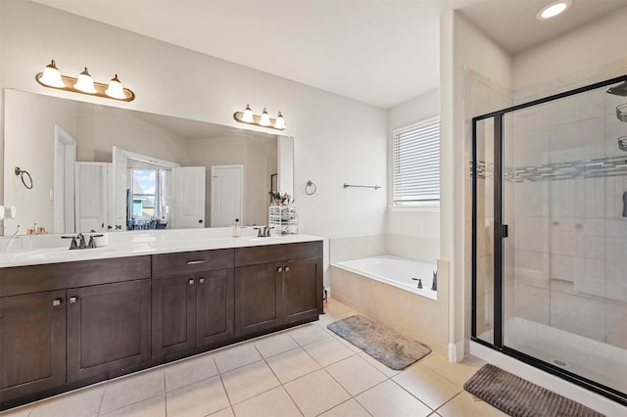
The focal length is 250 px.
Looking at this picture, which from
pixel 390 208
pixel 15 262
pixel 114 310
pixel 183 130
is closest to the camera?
pixel 15 262

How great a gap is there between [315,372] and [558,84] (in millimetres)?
3099

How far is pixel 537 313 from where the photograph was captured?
2.16 m

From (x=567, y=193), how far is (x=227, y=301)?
9.53ft

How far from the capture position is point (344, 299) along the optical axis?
3.02m

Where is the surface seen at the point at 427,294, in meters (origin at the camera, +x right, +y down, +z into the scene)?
(0.97, 0.73, 2.14)

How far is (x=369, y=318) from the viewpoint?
104 inches

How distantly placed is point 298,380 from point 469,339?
1398mm

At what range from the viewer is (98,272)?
5.29 feet

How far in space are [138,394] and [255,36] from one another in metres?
2.78

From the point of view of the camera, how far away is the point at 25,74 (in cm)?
179

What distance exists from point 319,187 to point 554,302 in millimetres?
2445

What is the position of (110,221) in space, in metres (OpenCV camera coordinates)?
(-1.65, 0.11, 2.05)

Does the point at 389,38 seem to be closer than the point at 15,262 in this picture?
No

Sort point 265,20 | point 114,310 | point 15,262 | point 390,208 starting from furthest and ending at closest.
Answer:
point 390,208 > point 265,20 > point 114,310 > point 15,262

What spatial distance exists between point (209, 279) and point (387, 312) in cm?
168

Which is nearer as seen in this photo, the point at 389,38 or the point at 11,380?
the point at 11,380

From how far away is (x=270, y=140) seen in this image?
2.82 meters

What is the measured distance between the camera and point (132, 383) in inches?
65.7

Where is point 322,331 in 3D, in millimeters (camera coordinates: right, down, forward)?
(88, 1158, 2383)

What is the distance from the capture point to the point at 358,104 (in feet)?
11.4

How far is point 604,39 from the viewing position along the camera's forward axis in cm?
195

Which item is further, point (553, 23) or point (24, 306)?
point (553, 23)
